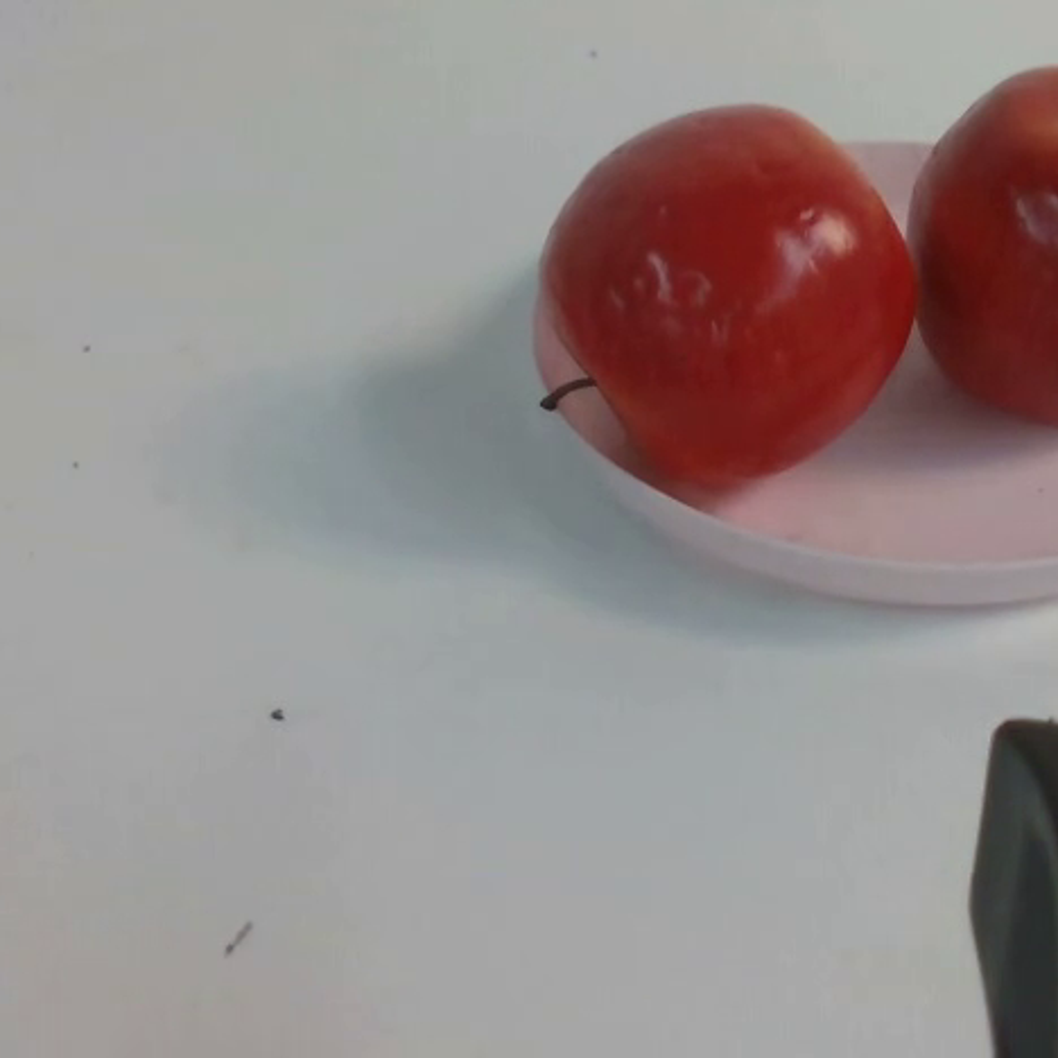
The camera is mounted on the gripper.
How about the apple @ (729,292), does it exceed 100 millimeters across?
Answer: Nope.
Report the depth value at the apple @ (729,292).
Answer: It's roughly 265 millimeters from the lens.
